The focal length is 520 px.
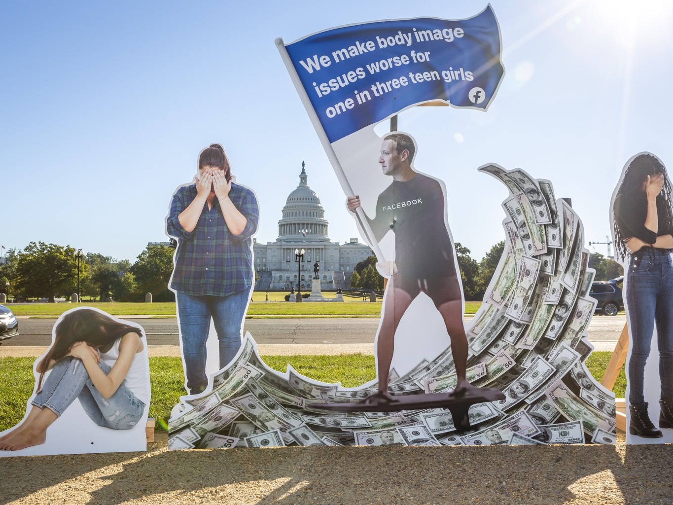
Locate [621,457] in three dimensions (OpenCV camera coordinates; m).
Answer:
(2.66, 1.91, 4.80)

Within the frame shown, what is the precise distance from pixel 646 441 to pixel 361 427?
2.88 metres

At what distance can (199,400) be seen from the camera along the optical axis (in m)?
5.00

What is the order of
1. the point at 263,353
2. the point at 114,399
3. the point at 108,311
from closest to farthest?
the point at 114,399 → the point at 263,353 → the point at 108,311

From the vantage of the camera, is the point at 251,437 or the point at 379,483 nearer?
the point at 379,483

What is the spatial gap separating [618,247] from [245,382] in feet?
13.3

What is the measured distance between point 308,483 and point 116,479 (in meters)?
1.59

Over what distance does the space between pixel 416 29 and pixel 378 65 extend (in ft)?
1.75

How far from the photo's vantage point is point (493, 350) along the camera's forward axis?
524 cm

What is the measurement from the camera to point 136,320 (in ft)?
64.1

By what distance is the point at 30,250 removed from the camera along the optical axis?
2553 cm

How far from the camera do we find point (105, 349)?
496 cm

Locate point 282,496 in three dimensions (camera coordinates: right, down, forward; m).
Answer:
(-0.41, 1.83, 3.93)

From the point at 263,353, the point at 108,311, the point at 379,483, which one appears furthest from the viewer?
the point at 108,311

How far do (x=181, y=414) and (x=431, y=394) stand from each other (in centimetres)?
242

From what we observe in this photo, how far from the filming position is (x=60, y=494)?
403 centimetres

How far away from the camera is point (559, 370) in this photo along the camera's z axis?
17.3 ft

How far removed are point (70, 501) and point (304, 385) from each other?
2136mm

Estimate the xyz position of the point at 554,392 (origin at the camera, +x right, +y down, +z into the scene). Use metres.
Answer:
(2.22, 1.42, 5.25)

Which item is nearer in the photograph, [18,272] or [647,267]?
[647,267]

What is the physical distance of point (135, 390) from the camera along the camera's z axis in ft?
16.4

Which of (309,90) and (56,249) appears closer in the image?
(309,90)

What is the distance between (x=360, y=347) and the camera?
1207cm
